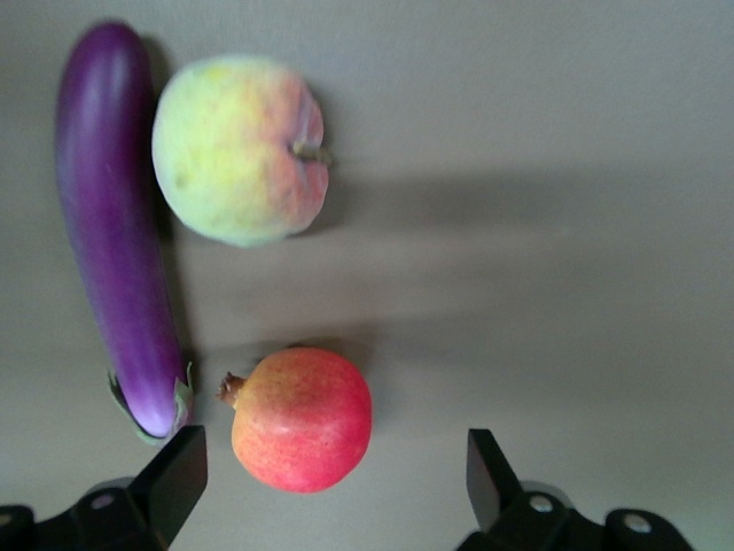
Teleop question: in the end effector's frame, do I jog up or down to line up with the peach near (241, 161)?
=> Up.
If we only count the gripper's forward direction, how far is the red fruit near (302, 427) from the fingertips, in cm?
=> 5.0 centimeters.
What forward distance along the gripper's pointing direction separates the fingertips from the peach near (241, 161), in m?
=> 0.017 meters.
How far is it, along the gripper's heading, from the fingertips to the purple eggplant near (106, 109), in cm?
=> 4.7 centimeters.
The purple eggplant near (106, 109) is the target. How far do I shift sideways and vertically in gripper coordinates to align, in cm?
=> Left: 10.5 centimeters / up: 12.9 centimeters.
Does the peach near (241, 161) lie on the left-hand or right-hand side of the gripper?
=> Left.
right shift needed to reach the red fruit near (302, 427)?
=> No.
